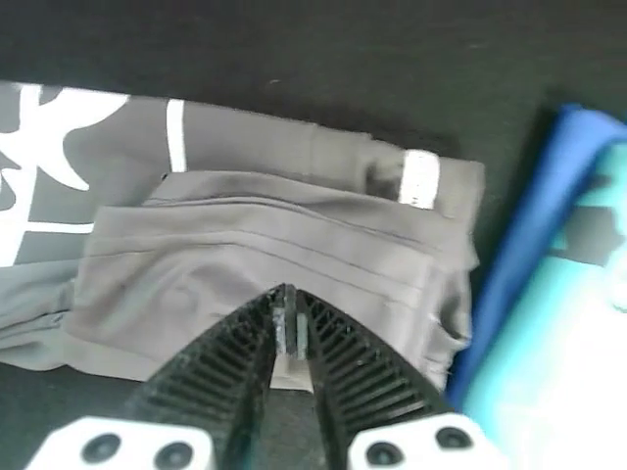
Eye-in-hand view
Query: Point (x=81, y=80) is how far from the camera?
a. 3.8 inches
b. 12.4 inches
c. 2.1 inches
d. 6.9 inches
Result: d. 6.9 inches
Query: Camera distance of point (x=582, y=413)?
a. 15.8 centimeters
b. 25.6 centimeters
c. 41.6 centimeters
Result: a. 15.8 centimeters
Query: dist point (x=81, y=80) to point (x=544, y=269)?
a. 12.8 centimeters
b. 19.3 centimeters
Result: b. 19.3 centimeters
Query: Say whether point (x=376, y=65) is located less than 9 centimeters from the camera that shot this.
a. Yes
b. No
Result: b. No
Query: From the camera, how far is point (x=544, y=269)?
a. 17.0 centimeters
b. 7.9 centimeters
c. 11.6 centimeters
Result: a. 17.0 centimeters
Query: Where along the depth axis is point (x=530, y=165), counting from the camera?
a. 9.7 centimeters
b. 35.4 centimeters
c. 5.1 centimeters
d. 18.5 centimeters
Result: d. 18.5 centimeters
